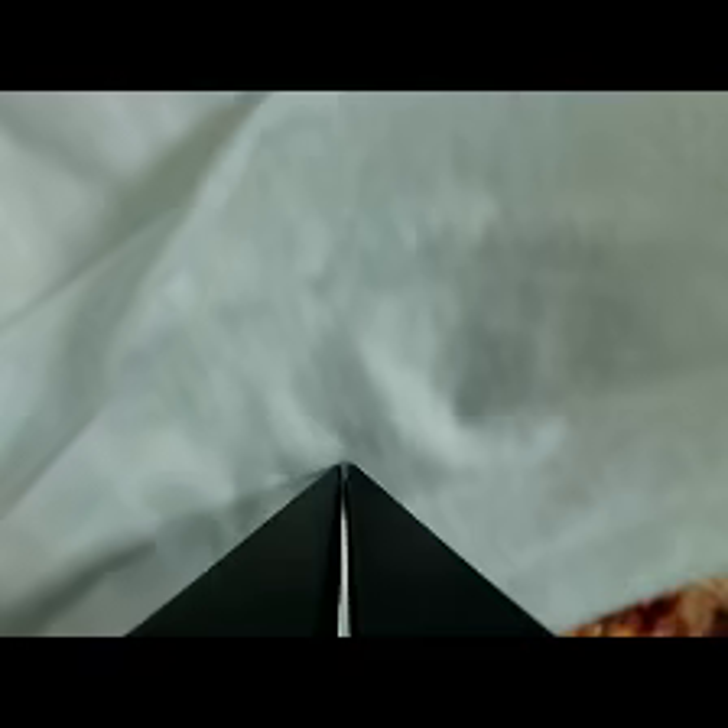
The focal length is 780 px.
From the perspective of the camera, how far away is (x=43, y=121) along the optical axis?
0.138 metres

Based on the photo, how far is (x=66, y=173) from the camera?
14.3 centimetres

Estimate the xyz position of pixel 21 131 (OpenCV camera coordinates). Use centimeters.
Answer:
(-5.6, -4.3, 13.7)

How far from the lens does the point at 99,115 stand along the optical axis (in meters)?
0.142

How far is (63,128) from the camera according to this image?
0.460ft

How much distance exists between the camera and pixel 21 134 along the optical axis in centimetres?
13.7

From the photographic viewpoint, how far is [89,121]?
0.142 metres

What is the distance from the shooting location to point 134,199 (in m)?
0.151

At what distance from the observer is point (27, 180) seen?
0.140 m

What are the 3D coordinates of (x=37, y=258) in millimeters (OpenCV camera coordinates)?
(-56, -22, 145)

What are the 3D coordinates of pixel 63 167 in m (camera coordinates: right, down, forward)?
(-0.050, -0.038, 0.143)

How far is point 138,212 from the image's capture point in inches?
5.97
